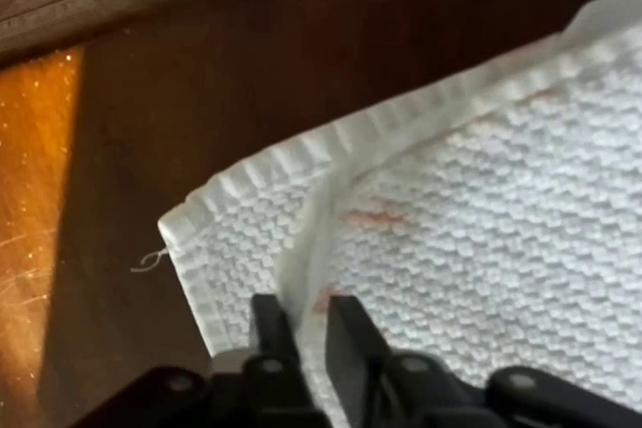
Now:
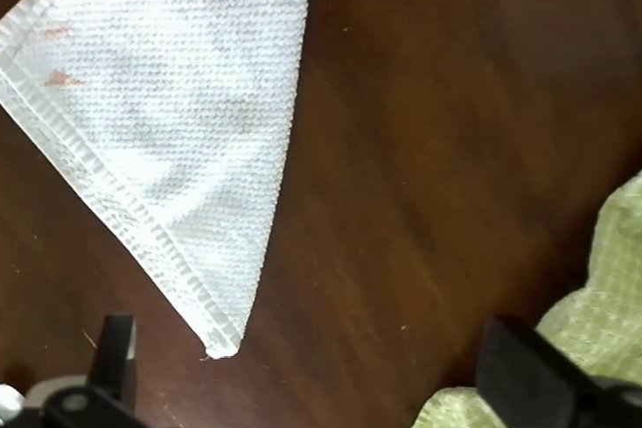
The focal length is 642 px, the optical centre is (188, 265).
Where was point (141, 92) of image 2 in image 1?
hidden
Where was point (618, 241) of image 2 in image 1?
out of view
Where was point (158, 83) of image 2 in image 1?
hidden
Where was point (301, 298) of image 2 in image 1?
out of view
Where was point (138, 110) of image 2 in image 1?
hidden
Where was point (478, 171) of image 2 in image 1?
out of view
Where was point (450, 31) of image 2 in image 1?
out of view
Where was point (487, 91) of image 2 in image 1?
out of view
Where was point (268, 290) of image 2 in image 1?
out of view
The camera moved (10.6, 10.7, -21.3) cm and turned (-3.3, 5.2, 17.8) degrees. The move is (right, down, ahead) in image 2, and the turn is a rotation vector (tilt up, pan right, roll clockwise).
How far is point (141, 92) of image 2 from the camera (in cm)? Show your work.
In image 1: hidden, so can't triangulate
Estimated depth ≈ 40.4 cm
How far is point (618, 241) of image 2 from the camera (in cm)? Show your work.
In image 1: out of view, so can't triangulate
Estimated depth ≈ 39.4 cm
